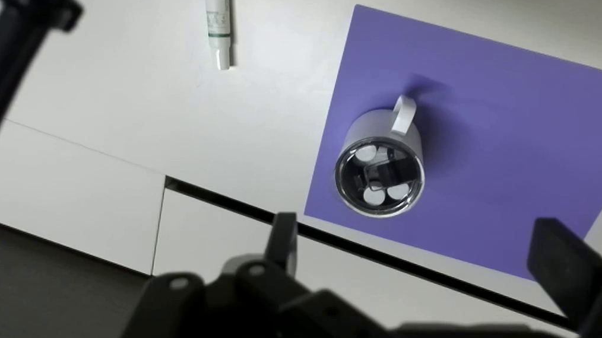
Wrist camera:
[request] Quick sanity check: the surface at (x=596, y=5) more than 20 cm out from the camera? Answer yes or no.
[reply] yes
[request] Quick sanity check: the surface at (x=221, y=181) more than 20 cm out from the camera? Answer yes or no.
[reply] yes
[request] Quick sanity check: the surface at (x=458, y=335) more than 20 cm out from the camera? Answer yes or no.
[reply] no
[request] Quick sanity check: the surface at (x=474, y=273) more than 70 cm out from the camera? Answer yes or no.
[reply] no
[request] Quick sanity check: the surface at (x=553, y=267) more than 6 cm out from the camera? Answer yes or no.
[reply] yes
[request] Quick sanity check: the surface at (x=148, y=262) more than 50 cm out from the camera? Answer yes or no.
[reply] yes
